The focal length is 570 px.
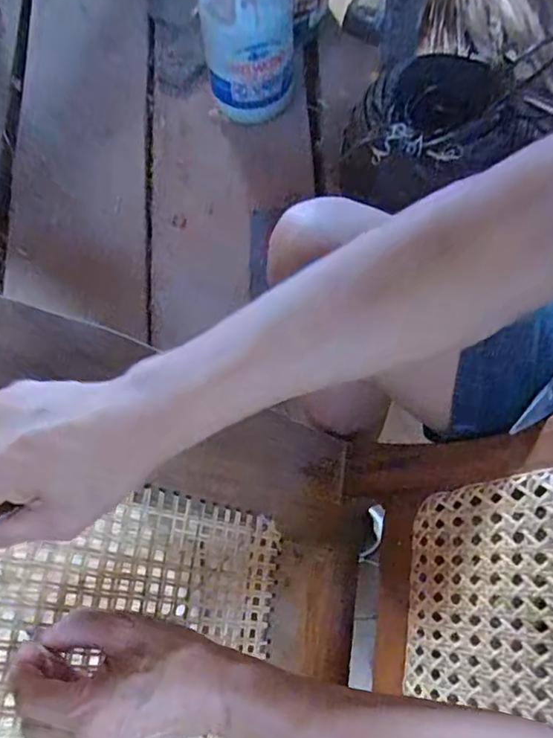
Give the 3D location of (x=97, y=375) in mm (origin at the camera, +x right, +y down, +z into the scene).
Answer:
(-126, 8, 398)

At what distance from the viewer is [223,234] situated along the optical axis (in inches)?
45.55

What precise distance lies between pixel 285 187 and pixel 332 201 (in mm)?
722

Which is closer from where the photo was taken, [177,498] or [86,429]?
[86,429]

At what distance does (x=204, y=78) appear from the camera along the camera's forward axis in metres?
1.189

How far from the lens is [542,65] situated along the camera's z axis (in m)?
0.942

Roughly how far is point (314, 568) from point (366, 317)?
0.932 ft

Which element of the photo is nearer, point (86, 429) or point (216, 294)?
point (86, 429)

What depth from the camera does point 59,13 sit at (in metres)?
1.393

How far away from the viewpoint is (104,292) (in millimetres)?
1110

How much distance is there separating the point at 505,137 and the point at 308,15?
48.5cm

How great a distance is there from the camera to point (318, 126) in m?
1.206

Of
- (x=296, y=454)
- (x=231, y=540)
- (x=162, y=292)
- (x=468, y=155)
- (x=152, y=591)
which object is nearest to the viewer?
(x=152, y=591)

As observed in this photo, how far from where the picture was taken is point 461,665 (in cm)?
39.9

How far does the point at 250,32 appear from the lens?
1.014 meters

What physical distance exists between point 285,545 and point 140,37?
1255 millimetres

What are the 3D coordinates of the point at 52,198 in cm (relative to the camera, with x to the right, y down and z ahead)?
(-41.5, -30.1, 110.0)

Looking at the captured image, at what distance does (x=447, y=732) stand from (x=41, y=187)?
1.120 meters

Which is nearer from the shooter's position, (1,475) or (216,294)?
(1,475)

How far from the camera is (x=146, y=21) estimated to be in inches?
52.88

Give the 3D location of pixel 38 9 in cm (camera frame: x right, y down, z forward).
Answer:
(-53.1, -77.2, 139.4)

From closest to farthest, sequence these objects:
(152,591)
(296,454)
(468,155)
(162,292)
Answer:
(152,591)
(296,454)
(468,155)
(162,292)

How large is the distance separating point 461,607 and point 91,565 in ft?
0.914
